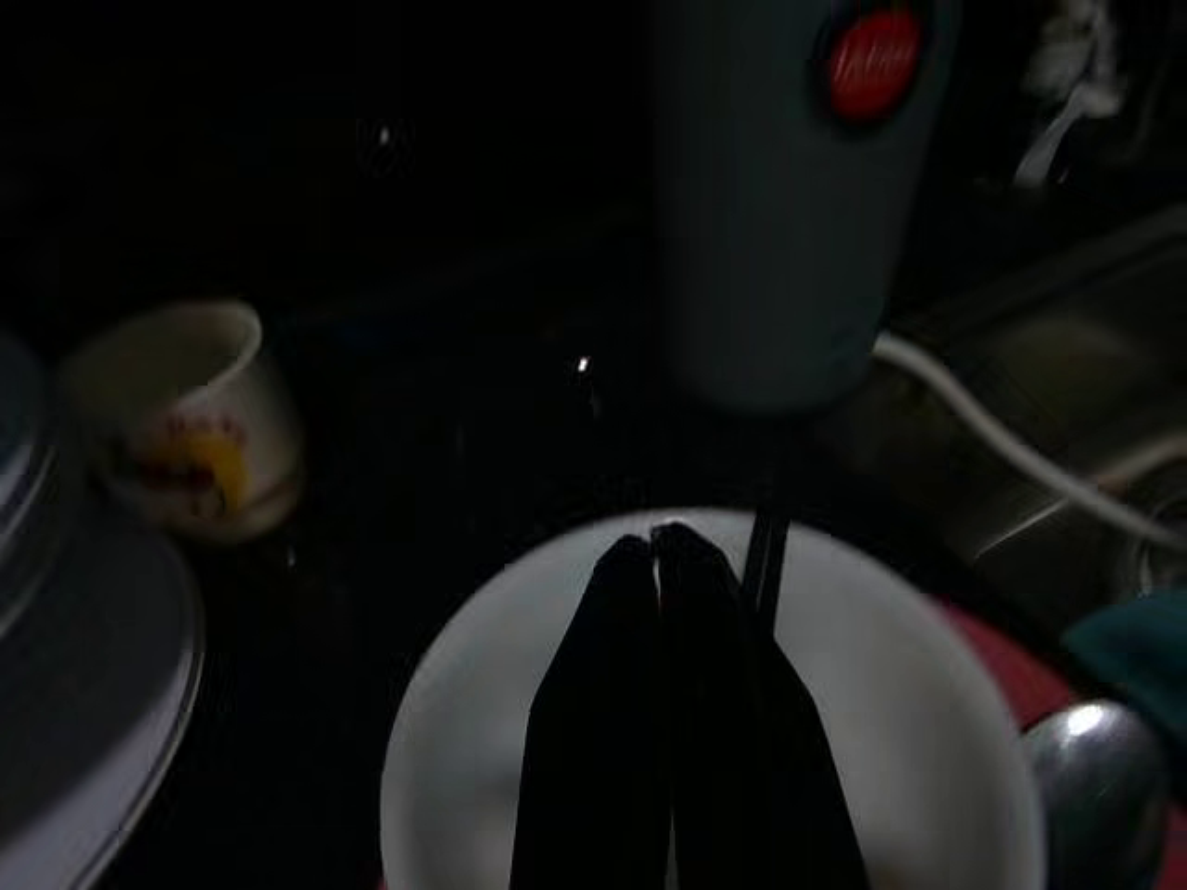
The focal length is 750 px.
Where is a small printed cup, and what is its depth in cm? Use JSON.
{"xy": [195, 440], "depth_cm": 28.0}
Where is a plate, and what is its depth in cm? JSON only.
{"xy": [933, 770], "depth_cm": 18.6}
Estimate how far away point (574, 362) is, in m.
0.401
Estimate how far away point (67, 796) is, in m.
0.230
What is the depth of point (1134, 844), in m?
0.193
